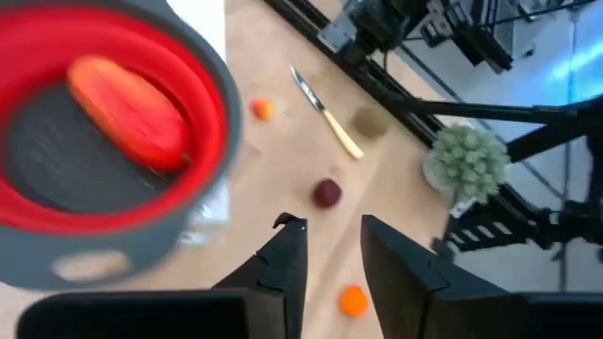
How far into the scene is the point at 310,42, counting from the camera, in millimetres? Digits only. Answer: 632
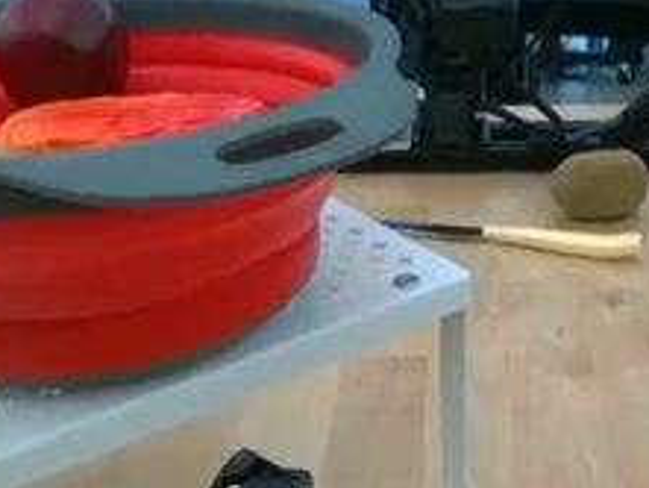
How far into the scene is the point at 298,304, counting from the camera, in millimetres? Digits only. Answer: 311
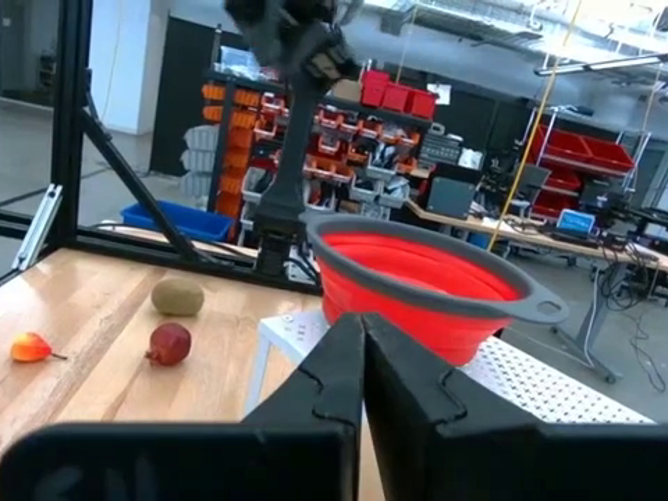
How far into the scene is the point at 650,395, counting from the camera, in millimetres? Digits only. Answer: 2718
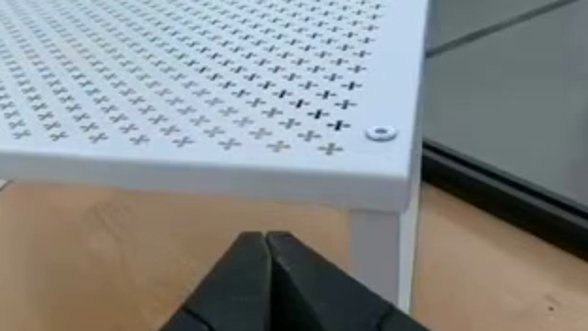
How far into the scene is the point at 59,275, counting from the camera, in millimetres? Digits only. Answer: 353
